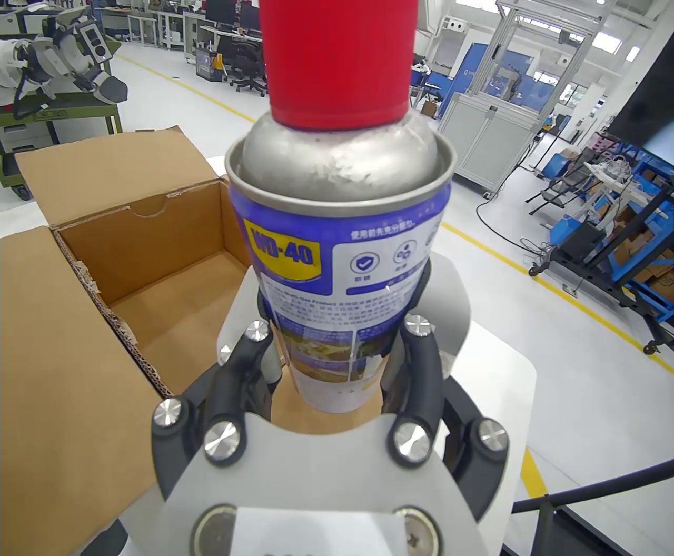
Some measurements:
Give the depth of the box at 142,264 relative to the camera. Report lengths in centimeters.
38.7
Give the depth of the spot at 251,224 relative to the camera. Report lengths in centimeters.
6.7
Give the depth of the spot at 81,266 relative to the camera. Report lengths in centimeters.
24.7
